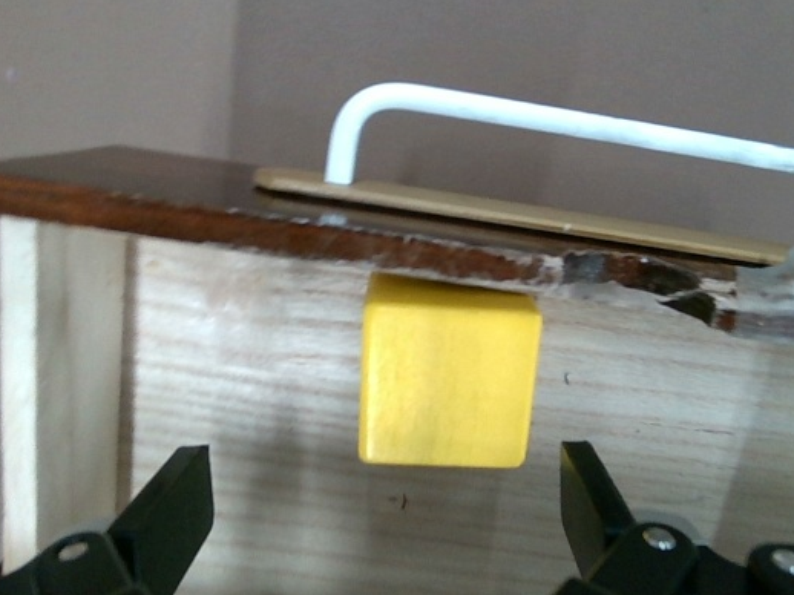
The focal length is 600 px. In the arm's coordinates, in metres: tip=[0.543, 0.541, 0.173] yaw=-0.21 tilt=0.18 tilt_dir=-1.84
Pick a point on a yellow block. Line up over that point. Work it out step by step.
Yellow block: pixel (449, 370)
Going straight down, the gripper lands at: (386, 454)
Offset right in the picture ≈ 0.017 m
Offset up in the picture ≈ 0.027 m
Picture right, in the arm's axes = (cos(yaw), sin(yaw)) = (cos(-0.21), sin(-0.21)) = (0.978, -0.208)
Picture up, in the arm's axes = (-sin(yaw), cos(yaw)) = (0.208, 0.978)
Move = offset right × picture right + offset up × picture up = 0.017 × (0.978, -0.208) + 0.027 × (0.208, 0.978) = (0.022, 0.023) m
Goal = tip + move = (0.543, 0.541) + (0.022, 0.023) = (0.565, 0.564) m
Distance to move = √(0.022² + 0.023²) = 0.032 m
Lined up already (within 0.02 m)? 0.032 ≥ 0.02, so no
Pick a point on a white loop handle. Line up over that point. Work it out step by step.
White loop handle: pixel (607, 131)
Going straight down, the gripper lands at: (386, 454)
Offset right in the picture ≈ 0.062 m
Offset up in the picture ≈ 0.085 m
Picture right, in the arm's axes = (cos(yaw), sin(yaw)) = (cos(-0.21), sin(-0.21)) = (0.978, -0.208)
Picture up, in the arm's axes = (-sin(yaw), cos(yaw)) = (0.208, 0.978)
Move = offset right × picture right + offset up × picture up = 0.062 × (0.978, -0.208) + 0.085 × (0.208, 0.978) = (0.078, 0.070) m
Goal = tip + move = (0.543, 0.541) + (0.078, 0.070) = (0.621, 0.611) m
Distance to move = √(0.078² + 0.070²) = 0.105 m
Lined up already (within 0.02 m)? 0.105 ≥ 0.02, so no
